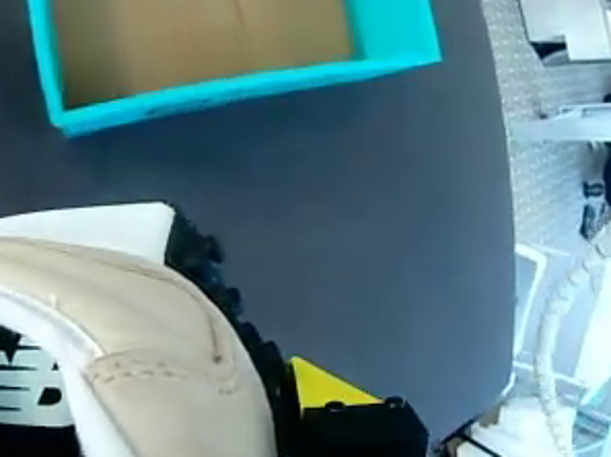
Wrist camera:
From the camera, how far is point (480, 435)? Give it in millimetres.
around 1807 millimetres
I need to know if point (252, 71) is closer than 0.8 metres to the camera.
yes
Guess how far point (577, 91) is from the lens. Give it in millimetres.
around 2314 millimetres
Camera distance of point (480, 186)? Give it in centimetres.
around 68.0 centimetres
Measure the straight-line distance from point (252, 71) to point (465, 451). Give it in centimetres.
around 198.2 centimetres
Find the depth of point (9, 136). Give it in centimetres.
around 34.4 centimetres
